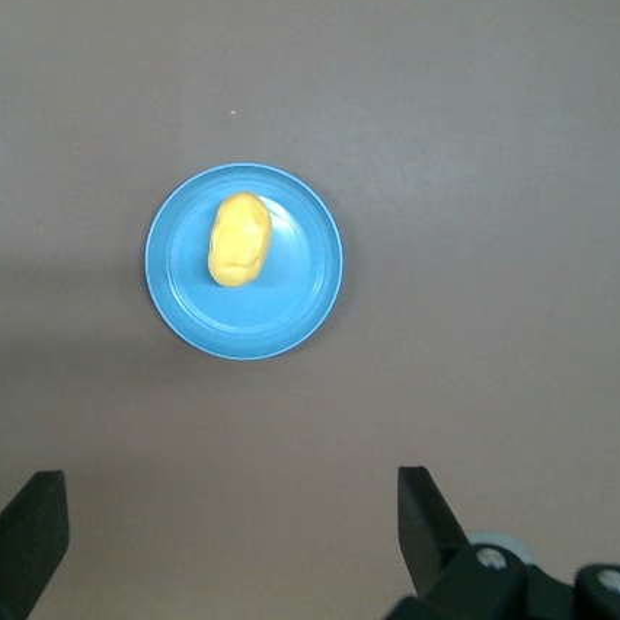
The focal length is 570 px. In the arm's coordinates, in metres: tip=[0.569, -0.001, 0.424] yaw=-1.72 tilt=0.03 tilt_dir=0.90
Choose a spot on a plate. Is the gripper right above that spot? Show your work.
Plate: pixel (258, 320)
Going straight down, the gripper lands at: (265, 289)
Gap right in the picture ~ -0.008 m
Gap up in the picture ~ -0.033 m
Picture right, in the arm's axes = (cos(yaw), sin(yaw)) = (cos(-1.72), sin(-1.72)) = (-0.149, -0.989)
Picture up, in the arm's axes = (-sin(yaw), cos(yaw)) = (0.989, -0.149)
Move = gap right * picture right + gap up * picture up = -0.008 * (-0.149, -0.989) + (-0.033) * (0.989, -0.149) = (-0.031, 0.013) m
Target = tip + move = (0.569, -0.001) + (-0.031, 0.013) = (0.538, 0.012) m
Distance to move = sqrt((-0.031)**2 + 0.013**2) = 0.034 m
Lined up (within 0.02 m)? 0.034 >= 0.02, so no
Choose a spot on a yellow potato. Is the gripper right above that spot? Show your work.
Yellow potato: pixel (242, 230)
Going straight down, the gripper lands at: (265, 289)
Gap right in the picture ~ -0.019 m
Gap up in the picture ~ 0.062 m
Picture right, in the arm's axes = (cos(yaw), sin(yaw)) = (cos(-1.72), sin(-1.72)) = (-0.149, -0.989)
Picture up, in the arm's axes = (-sin(yaw), cos(yaw)) = (0.989, -0.149)
Move = gap right * picture right + gap up * picture up = -0.019 * (-0.149, -0.989) + 0.062 * (0.989, -0.149) = (0.064, 0.010) m
Target = tip + move = (0.569, -0.001) + (0.064, 0.010) = (0.633, 0.009) m
Distance to move = sqrt(0.064**2 + 0.010**2) = 0.065 m
Lined up (within 0.02 m)? 0.065 >= 0.02, so no
